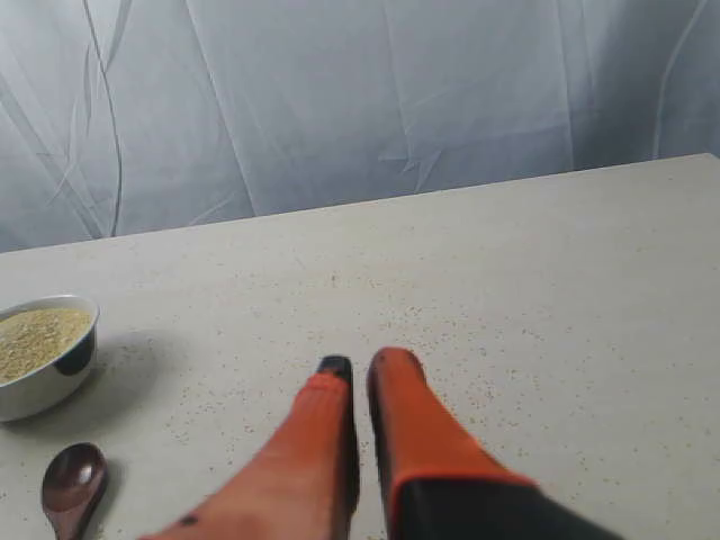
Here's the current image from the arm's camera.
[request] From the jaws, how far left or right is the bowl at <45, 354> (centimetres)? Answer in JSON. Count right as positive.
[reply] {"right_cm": -25.5}
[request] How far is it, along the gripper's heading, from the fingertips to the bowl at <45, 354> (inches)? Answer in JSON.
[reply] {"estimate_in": 11.9}
